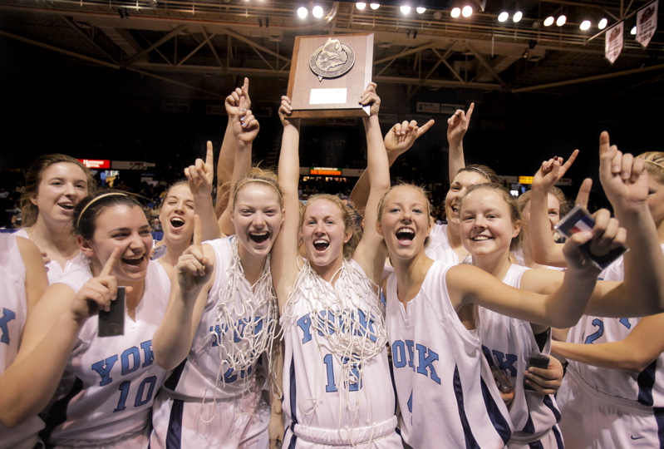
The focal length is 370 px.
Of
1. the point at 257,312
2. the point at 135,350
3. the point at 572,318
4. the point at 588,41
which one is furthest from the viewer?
the point at 588,41

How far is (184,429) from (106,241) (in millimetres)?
999

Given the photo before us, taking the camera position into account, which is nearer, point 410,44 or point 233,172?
point 233,172

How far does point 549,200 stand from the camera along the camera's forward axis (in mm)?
2545

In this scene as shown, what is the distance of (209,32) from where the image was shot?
10.1 meters

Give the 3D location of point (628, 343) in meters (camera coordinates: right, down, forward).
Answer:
(1.32, 0.53, 1.67)

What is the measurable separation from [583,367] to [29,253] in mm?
2804

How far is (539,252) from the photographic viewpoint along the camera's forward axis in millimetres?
2039

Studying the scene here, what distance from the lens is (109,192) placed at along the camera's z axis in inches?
74.4

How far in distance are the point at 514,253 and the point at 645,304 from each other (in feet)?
3.56

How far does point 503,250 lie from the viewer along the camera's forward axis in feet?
5.75

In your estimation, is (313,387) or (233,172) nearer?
(313,387)

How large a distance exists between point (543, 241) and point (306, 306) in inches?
51.6

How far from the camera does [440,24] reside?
884 cm

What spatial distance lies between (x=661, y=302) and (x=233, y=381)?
6.06ft

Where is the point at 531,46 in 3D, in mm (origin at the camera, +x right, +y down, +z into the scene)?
(4950, -4424, 9297)

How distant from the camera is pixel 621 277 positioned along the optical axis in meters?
1.91

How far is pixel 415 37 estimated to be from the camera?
361 inches

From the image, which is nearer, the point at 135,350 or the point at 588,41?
the point at 135,350

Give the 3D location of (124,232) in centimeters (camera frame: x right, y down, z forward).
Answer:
(-93, 4, 167)

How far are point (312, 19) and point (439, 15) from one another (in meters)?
2.85

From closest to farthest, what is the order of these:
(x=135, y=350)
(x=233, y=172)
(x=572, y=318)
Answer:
1. (x=572, y=318)
2. (x=135, y=350)
3. (x=233, y=172)

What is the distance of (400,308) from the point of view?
1842mm
